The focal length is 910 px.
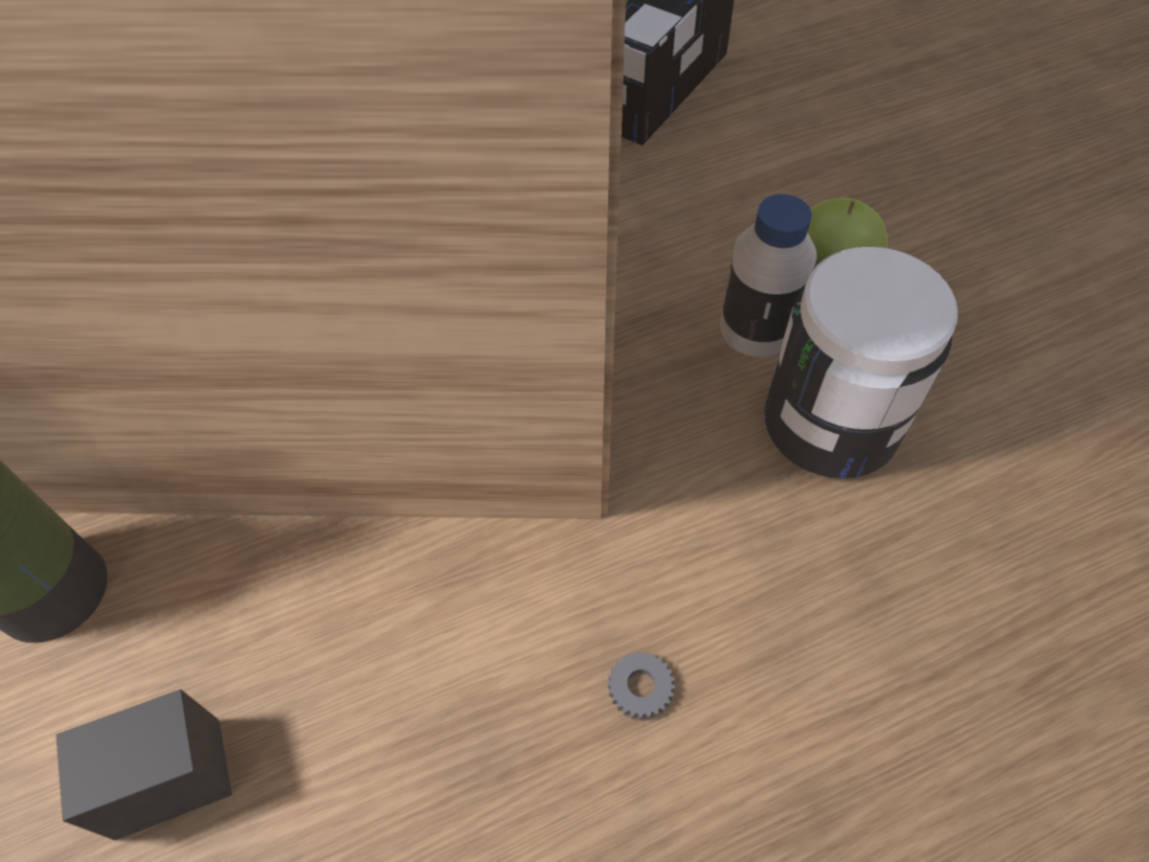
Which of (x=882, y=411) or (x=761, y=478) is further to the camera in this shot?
(x=761, y=478)

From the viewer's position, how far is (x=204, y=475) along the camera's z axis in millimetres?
486

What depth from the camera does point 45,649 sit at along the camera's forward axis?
0.482 metres

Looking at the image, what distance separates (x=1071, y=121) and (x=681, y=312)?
1.201ft

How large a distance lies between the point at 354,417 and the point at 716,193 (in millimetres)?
351

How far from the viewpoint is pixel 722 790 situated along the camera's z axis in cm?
43.9

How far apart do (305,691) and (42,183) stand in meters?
0.272

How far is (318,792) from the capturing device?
1.448 feet

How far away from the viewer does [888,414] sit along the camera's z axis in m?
0.470

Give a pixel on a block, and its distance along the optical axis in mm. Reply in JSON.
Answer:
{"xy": [142, 766], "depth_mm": 399}

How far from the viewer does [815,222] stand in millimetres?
578

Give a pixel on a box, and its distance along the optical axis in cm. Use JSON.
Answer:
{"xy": [668, 57], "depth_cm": 65.7}

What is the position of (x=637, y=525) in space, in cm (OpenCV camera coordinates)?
(3.6, 5.4, 51.7)

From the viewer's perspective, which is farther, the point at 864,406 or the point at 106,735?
the point at 864,406

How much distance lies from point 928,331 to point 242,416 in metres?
0.336

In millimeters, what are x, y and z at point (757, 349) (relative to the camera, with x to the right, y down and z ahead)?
(116, -52, 575)

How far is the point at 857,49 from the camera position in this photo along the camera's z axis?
75.4 cm

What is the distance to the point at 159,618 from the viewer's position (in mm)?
491

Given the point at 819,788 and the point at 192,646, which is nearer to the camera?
the point at 819,788
